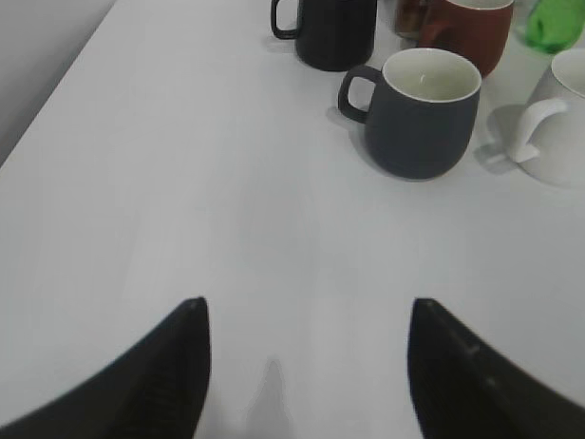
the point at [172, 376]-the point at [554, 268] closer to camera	The point at [172, 376].
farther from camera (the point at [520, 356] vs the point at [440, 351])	The point at [520, 356].
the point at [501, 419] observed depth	6.9 cm.
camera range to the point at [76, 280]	33.3 cm.
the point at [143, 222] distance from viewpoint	36.8 cm.
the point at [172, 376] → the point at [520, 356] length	27.3 cm.
